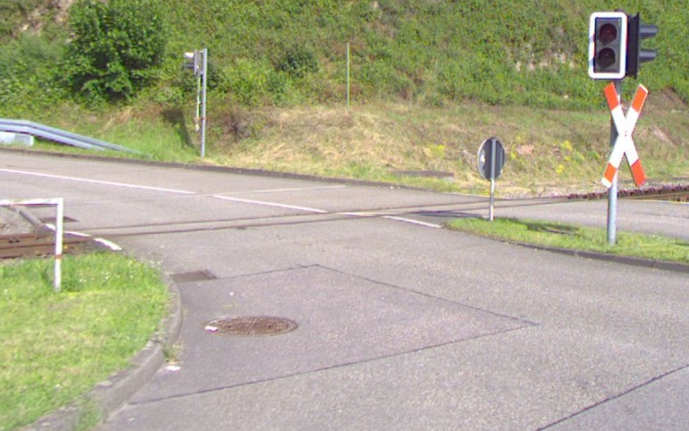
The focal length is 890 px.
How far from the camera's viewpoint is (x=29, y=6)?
30.6 meters

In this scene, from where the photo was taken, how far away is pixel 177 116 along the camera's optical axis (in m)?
25.4

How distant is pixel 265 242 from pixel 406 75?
1699 cm

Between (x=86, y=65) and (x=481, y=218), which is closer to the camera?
(x=481, y=218)

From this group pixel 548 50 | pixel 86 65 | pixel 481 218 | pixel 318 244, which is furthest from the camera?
pixel 548 50

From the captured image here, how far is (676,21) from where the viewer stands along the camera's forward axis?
3826cm

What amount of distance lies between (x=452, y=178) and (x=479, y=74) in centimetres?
925

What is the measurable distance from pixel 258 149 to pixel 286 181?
10.4 feet

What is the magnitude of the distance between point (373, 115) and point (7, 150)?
33.1ft

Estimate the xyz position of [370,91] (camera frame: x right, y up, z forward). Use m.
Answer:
(0.79, 3.60, 26.58)

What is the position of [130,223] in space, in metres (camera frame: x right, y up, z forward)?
(-3.25, -0.11, 13.56)

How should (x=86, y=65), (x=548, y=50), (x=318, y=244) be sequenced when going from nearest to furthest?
(x=318, y=244)
(x=86, y=65)
(x=548, y=50)

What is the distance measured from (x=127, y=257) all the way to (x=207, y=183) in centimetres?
925

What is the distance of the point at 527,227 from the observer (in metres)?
11.8

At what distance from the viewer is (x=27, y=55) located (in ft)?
92.1

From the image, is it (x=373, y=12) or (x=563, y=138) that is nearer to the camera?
(x=563, y=138)

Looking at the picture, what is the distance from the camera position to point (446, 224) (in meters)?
12.6

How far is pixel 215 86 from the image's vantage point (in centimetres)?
2581

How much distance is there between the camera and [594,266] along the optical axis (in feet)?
31.1

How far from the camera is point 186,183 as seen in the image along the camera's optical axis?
18.8 m

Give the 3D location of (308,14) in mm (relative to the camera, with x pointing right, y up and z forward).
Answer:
(-1224, 6623, 29963)

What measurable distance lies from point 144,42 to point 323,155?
7085mm

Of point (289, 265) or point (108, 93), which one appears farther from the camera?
point (108, 93)
